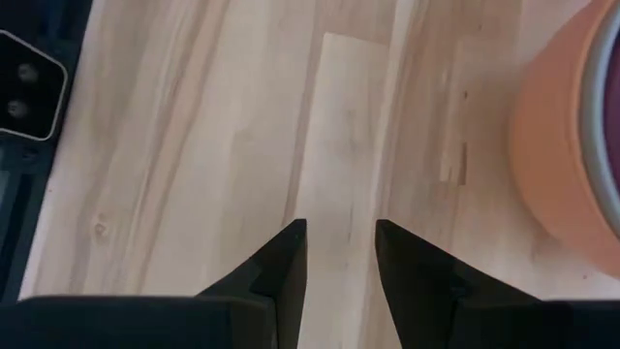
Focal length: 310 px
Prompt: From the wrist camera view, how far is the orange bowl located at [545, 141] from the fingertips in cm? A rough figure will do. Digits only.
Response: 11

